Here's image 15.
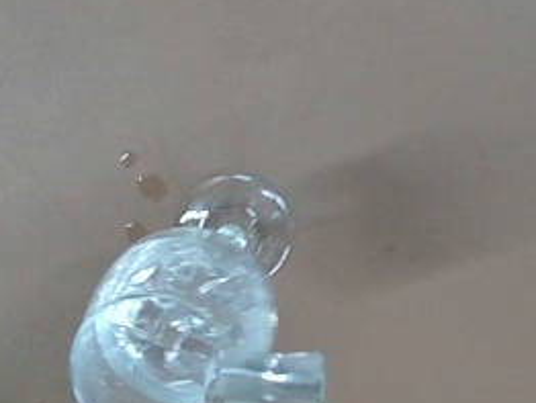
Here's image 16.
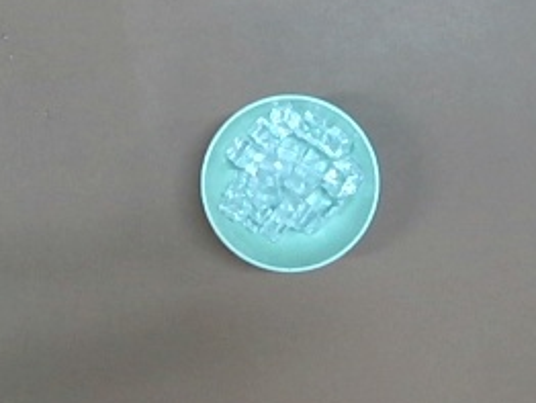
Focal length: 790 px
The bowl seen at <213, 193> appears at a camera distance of 614 millimeters.
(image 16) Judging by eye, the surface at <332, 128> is 611 millimeters from the camera.
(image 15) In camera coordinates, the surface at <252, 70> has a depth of 465 millimeters.
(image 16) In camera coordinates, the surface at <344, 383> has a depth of 672 millimeters.
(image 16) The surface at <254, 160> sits 620 millimeters from the camera.
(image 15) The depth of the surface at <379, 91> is 459 millimeters.
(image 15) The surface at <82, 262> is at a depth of 509 millimeters.
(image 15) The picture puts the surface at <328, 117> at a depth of 467 millimeters.
